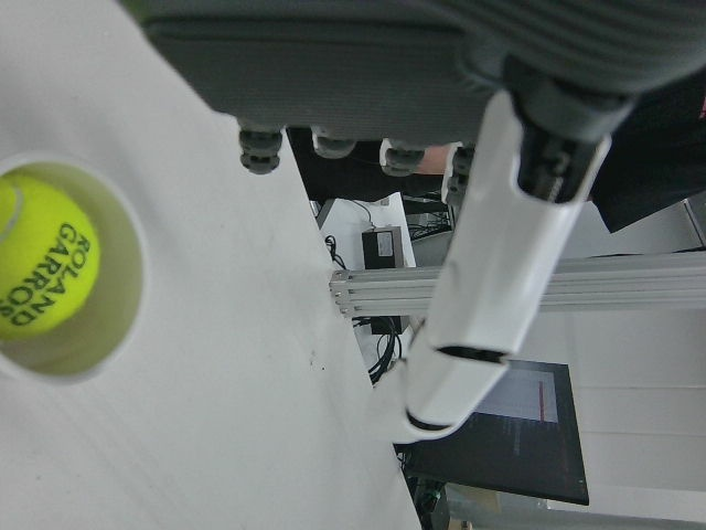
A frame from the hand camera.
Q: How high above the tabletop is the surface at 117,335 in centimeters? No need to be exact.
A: 8 centimetres.
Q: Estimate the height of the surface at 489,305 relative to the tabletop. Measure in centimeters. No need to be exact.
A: 26 centimetres.
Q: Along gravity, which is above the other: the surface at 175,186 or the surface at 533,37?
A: The surface at 533,37.
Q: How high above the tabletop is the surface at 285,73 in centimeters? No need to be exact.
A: 23 centimetres.
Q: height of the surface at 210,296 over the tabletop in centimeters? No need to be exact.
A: 0 centimetres.
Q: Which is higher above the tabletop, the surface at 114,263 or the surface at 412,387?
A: The surface at 412,387.
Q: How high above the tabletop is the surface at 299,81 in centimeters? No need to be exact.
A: 23 centimetres.
